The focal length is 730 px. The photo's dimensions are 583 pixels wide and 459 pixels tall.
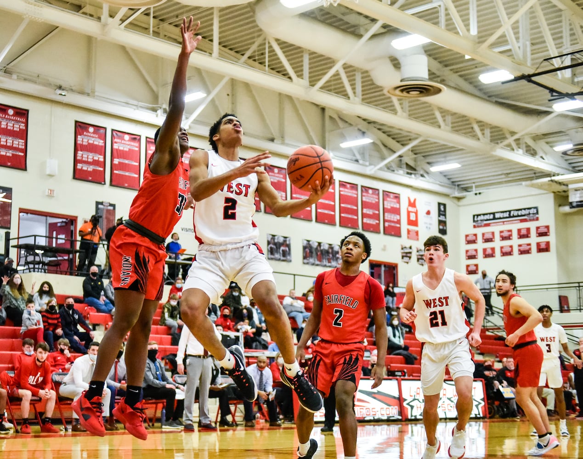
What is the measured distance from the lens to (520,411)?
738 inches

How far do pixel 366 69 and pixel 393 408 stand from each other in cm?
967

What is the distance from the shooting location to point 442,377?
23.1 feet

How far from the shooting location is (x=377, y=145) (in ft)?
92.0

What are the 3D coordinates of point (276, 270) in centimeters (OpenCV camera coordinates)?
(-49, 131, 2372)

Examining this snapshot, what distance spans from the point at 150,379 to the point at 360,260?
5921 millimetres

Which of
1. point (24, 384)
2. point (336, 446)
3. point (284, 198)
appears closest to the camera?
point (336, 446)

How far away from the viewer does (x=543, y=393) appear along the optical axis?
18953 millimetres

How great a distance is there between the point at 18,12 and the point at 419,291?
11.8 m

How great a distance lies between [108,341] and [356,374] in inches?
91.9

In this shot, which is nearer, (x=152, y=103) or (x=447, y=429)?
(x=447, y=429)

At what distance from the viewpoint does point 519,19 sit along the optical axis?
18625 millimetres

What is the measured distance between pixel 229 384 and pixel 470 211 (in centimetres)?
2038

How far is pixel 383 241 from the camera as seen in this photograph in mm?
27641

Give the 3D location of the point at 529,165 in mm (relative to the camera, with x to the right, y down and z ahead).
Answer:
(8518, -2315, 26312)

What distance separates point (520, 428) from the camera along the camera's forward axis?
1296 cm

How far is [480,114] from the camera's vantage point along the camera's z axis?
881 inches

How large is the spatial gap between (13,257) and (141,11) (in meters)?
6.82

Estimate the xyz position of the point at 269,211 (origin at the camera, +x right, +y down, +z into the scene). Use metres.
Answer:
(-0.70, -0.57, 23.72)

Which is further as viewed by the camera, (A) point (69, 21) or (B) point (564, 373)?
(B) point (564, 373)

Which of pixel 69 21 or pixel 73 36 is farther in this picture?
pixel 73 36

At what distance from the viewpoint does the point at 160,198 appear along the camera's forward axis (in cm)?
532

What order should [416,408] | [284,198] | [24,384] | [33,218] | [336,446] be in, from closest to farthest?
1. [336,446]
2. [24,384]
3. [416,408]
4. [33,218]
5. [284,198]
